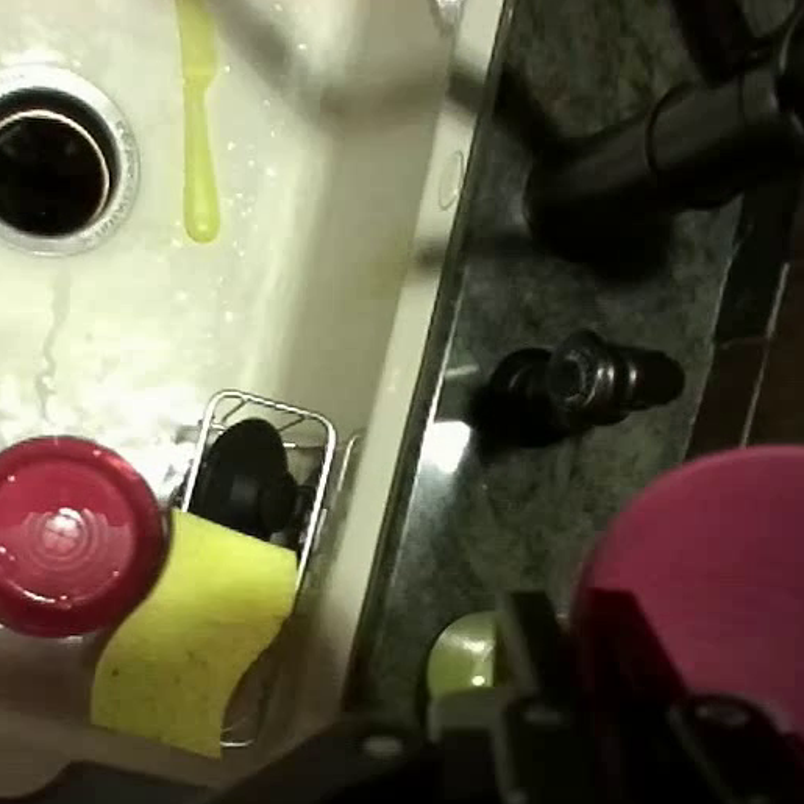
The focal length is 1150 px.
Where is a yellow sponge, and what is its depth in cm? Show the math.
Position in the image: (181, 653)
Endpoints: (144, 736), (243, 536)
Size in the image = √((243 - 144)² + (736 - 536)²) = 223 px
Real size ≈ 11.3 cm
Distance = focal length × real size / size in the image = 1150 × 11.3 / 223 = 58.3 cm
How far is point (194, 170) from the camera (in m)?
0.727
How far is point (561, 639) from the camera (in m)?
0.154
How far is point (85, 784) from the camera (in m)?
0.496
